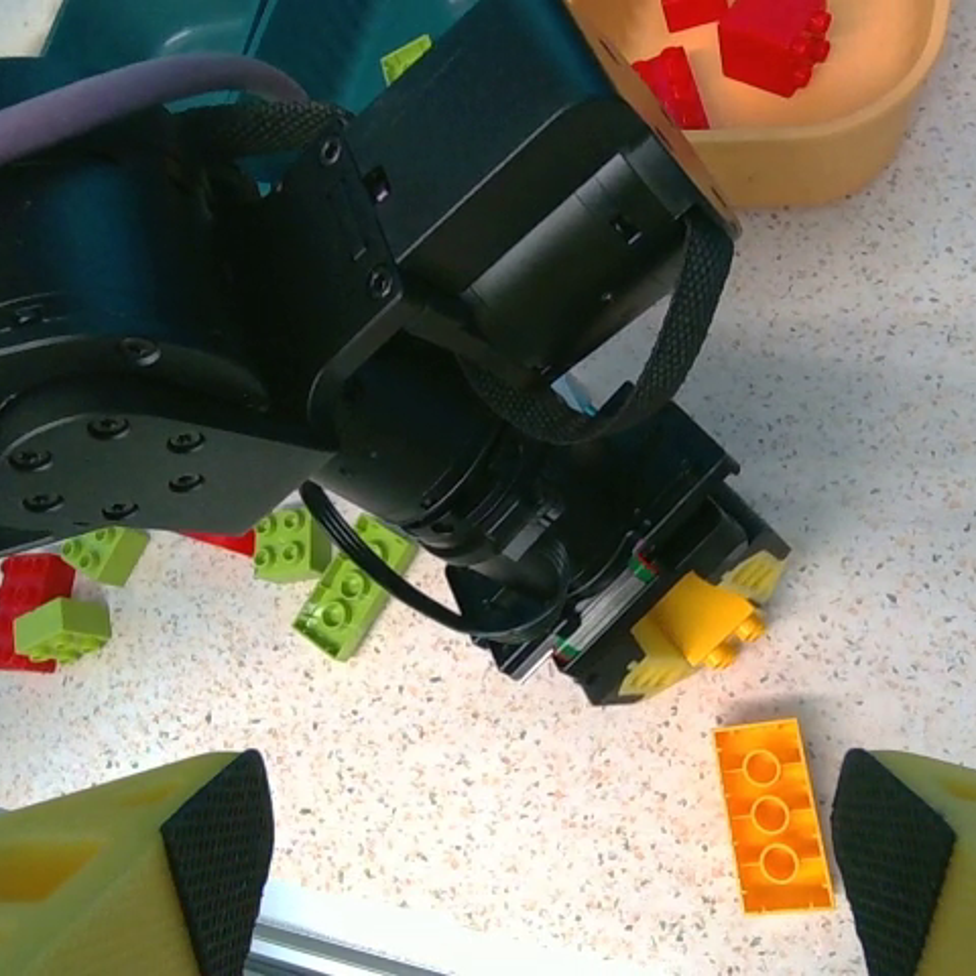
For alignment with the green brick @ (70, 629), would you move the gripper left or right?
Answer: left
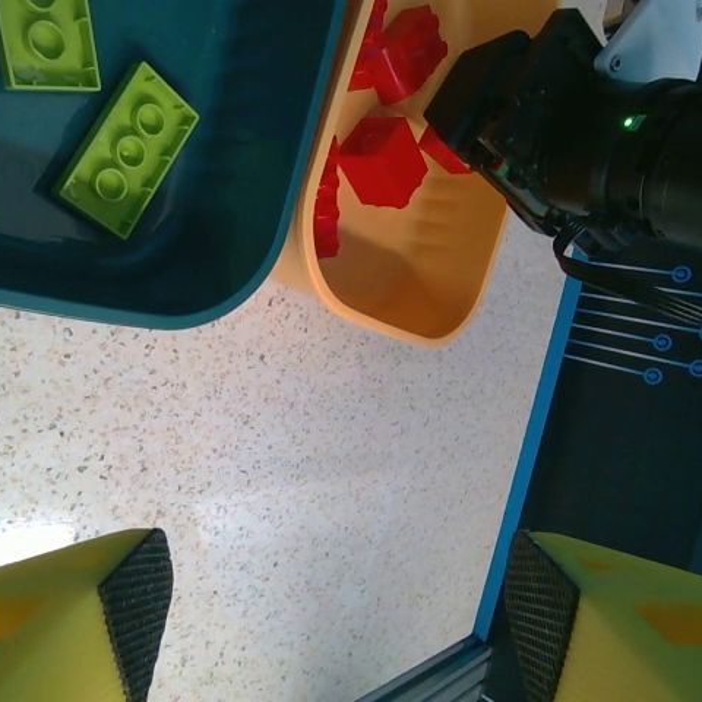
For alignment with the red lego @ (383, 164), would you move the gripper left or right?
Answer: right
